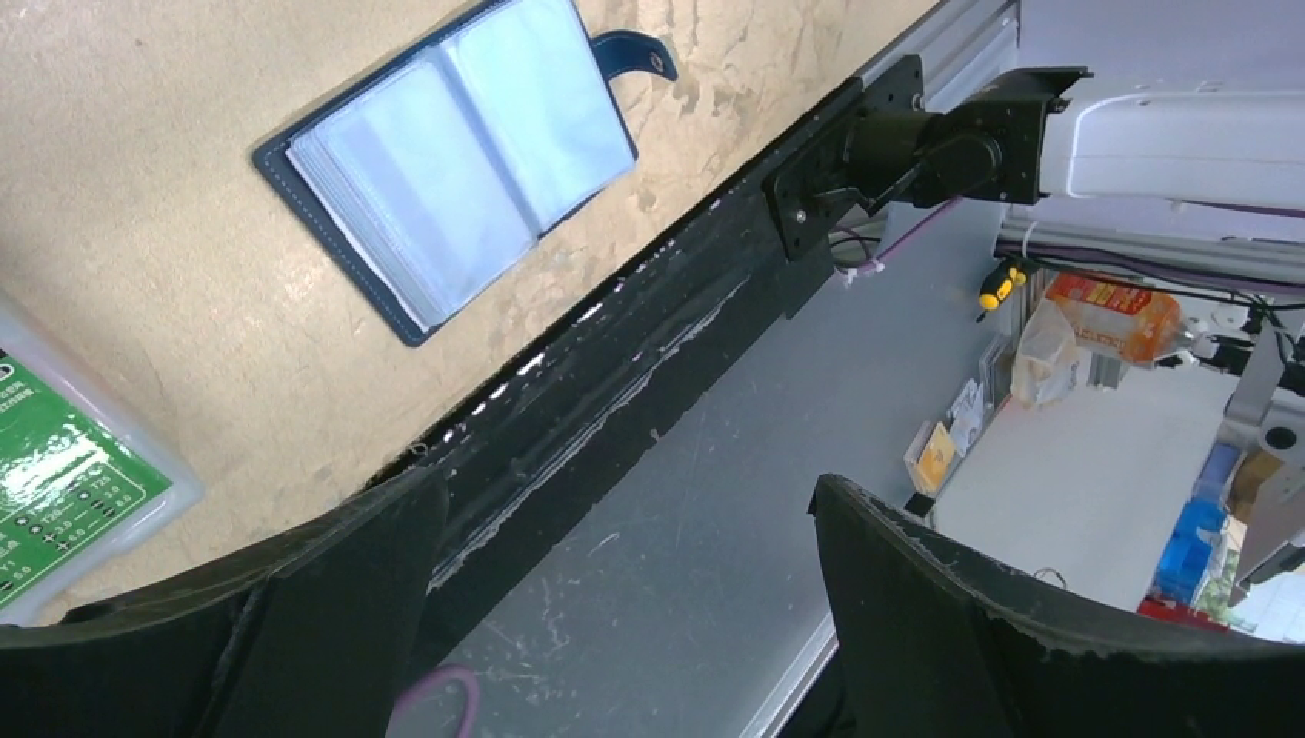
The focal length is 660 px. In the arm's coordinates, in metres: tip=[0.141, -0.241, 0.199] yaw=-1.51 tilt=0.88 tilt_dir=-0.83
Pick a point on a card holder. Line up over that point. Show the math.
Card holder: at (437, 168)
Where the gripper would land: (332, 320)
Offset right in the picture ≈ 0.046 m
Offset up in the picture ≈ 0.060 m
Picture right, in the arm's axes = (cos(yaw), sin(yaw)) = (cos(-1.51), sin(-1.51)) = (0.061, -0.998)
Picture up, in the arm's axes = (-sin(yaw), cos(yaw)) = (0.998, 0.061)
Move = offset right × picture right + offset up × picture up = 0.046 × (0.061, -0.998) + 0.060 × (0.998, 0.061) = (0.063, -0.042) m
Target = tip + move = (0.141, -0.241) + (0.063, -0.042) = (0.204, -0.283) m
Length of the move = √(0.063² + (-0.042)²) = 0.076 m
Lined up to begin with (within 0.02 m)? 0.076 ≥ 0.02, so no
